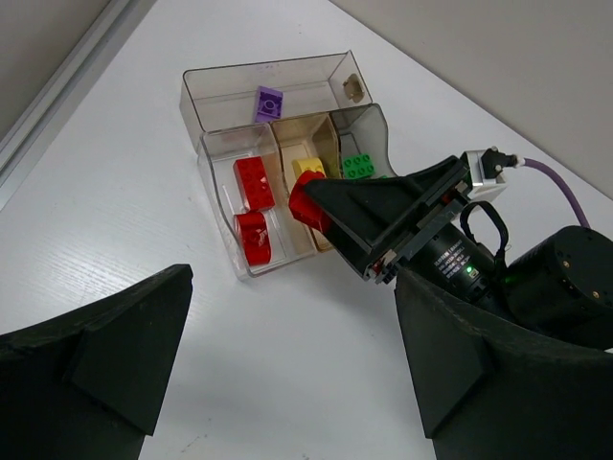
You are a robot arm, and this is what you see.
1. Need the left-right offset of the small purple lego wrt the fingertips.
Left 44 mm
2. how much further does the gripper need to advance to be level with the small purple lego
About 349 mm
